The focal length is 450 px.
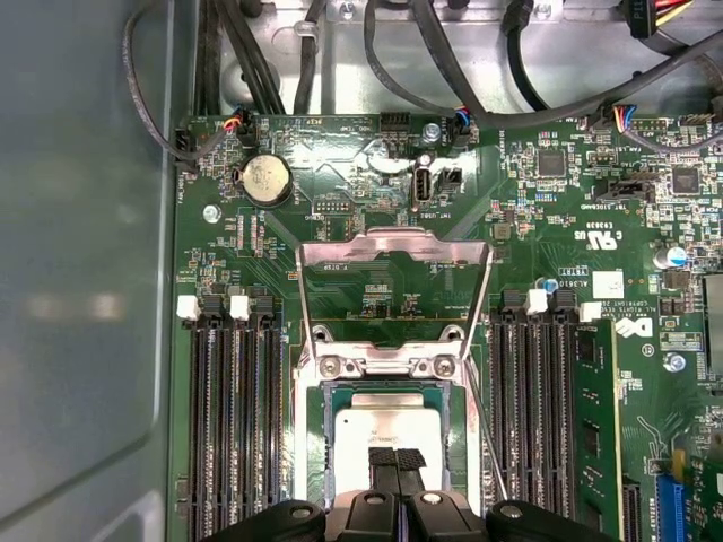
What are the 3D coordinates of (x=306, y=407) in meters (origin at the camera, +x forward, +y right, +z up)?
(0.184, -0.023, -0.054)

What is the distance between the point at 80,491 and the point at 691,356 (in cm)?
23.1

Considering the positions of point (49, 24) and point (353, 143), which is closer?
point (49, 24)

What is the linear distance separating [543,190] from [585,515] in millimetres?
132

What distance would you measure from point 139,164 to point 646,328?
215 mm

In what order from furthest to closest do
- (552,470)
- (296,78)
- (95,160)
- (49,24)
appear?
(296,78), (552,470), (95,160), (49,24)

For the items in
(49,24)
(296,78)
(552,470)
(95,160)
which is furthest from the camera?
(296,78)

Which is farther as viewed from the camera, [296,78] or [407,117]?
[296,78]

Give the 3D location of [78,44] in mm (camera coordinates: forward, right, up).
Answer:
(130, -84, 69)

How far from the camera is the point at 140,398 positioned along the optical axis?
0.17m

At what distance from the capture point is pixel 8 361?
0.344ft

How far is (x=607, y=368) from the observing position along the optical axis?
0.16 meters

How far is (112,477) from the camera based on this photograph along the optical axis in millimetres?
148

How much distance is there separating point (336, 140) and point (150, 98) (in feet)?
0.25

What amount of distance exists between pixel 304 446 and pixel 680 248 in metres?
0.17

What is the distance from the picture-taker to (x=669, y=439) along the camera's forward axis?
18.3 centimetres

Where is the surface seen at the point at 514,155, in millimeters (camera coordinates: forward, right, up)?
(193, 66, 53)

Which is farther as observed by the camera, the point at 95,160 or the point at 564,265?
the point at 564,265

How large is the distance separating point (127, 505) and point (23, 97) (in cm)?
13.5

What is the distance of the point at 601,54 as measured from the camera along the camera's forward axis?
21.1cm

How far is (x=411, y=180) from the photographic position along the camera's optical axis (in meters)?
0.19

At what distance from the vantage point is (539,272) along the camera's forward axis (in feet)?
0.62

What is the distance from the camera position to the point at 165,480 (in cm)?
18.3
